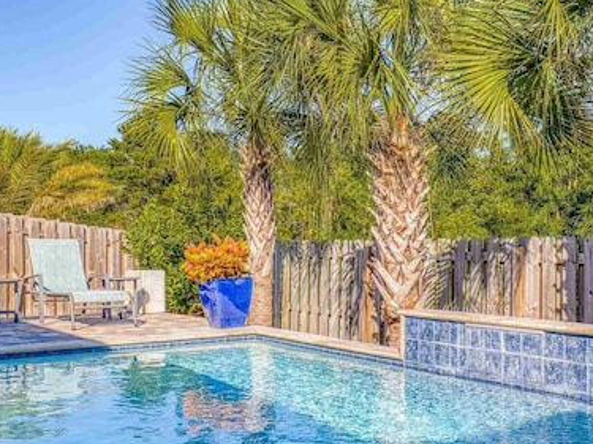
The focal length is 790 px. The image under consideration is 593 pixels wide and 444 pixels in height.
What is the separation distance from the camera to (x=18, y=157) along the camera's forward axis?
20.4 meters

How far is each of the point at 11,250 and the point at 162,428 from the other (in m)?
7.66

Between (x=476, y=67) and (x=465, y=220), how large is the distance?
13.4 meters

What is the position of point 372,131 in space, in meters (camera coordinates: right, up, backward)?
(0.79, 0.93, -8.13)

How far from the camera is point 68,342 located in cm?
908

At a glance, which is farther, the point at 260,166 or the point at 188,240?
the point at 188,240

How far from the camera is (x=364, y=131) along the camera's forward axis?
291 inches

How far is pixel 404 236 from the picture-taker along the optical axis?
819 centimetres

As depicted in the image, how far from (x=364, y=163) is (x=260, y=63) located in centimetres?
161

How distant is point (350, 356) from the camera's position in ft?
27.9

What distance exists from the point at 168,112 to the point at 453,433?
626 cm

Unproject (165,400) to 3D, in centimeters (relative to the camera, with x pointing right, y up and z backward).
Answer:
(-107, -147, -652)

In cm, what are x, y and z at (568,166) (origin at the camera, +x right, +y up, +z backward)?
(263, 54, -747)

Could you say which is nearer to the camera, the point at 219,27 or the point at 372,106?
the point at 372,106

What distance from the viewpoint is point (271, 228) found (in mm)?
10485

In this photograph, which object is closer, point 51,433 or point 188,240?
point 51,433

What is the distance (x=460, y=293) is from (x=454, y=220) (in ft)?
35.7

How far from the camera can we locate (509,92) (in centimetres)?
625

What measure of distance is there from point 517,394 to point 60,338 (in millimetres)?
5416

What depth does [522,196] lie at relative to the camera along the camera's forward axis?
1928cm

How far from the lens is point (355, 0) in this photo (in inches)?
305

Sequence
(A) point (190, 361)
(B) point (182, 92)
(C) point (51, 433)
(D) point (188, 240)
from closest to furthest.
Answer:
1. (C) point (51, 433)
2. (A) point (190, 361)
3. (B) point (182, 92)
4. (D) point (188, 240)

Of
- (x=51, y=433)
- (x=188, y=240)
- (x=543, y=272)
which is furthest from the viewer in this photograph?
(x=188, y=240)
